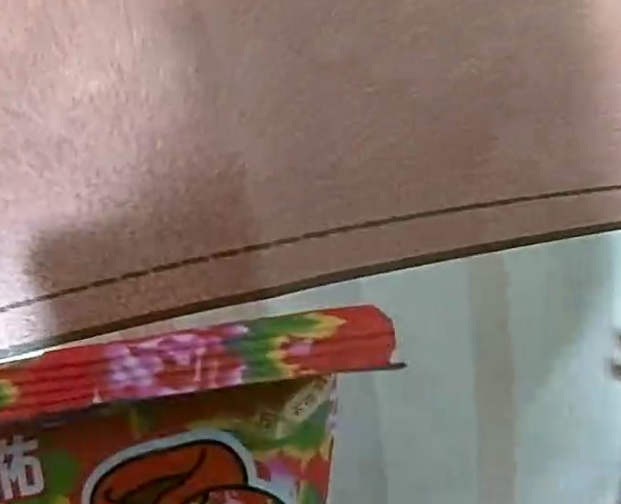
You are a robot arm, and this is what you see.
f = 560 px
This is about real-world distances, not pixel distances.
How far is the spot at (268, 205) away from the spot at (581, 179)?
9 centimetres
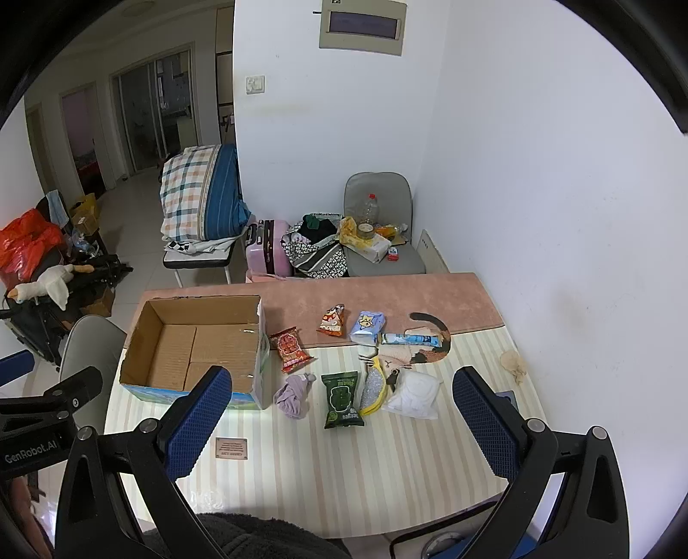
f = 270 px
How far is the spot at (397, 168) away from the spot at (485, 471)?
135 centimetres
